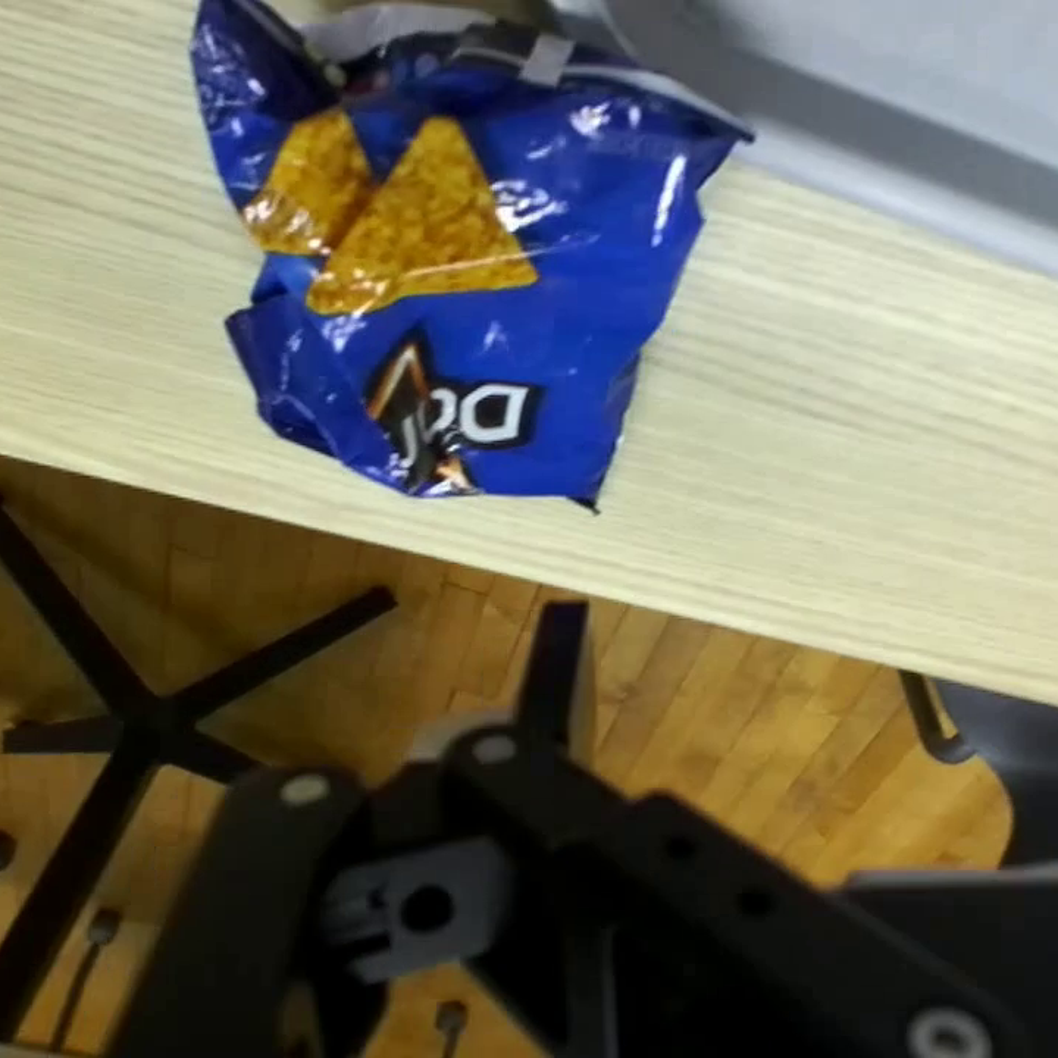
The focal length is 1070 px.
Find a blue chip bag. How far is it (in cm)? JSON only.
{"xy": [466, 166], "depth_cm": 22.3}
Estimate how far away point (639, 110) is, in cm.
22.6
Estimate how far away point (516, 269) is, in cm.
23.6
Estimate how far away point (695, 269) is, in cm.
29.1
